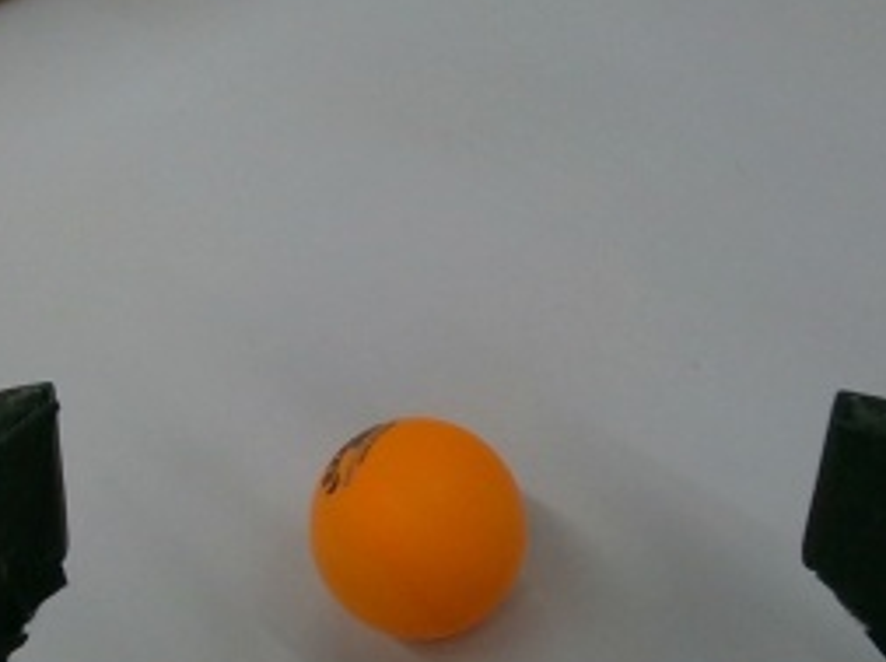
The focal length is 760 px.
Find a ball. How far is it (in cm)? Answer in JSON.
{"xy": [421, 527], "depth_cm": 12.7}
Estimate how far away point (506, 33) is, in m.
0.291
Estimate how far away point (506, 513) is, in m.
0.133
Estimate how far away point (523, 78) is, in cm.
26.9
